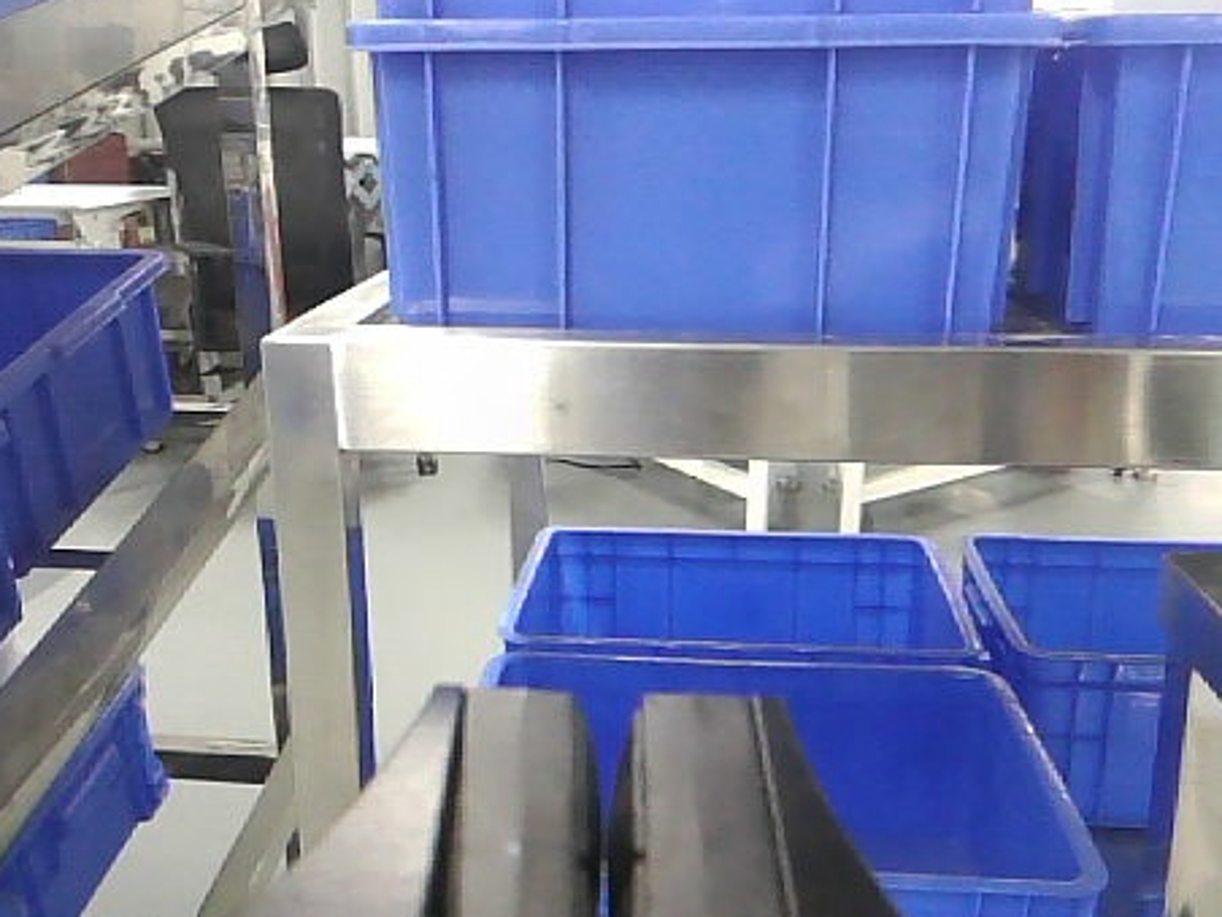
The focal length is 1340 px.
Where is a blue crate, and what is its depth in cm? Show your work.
Position in the image: (717, 179)
Edges: (387, 179), (1017, 179)
Size in pixels = 1017 - 387 = 630 px
Actual size: about 31.7 cm
Distance from the camera = focal length * actual size / size in pixels = 1340 * 31.7 / 630 = 67.4 cm
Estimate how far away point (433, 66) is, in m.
0.671
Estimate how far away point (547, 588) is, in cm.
135.3
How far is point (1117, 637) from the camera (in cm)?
135.2
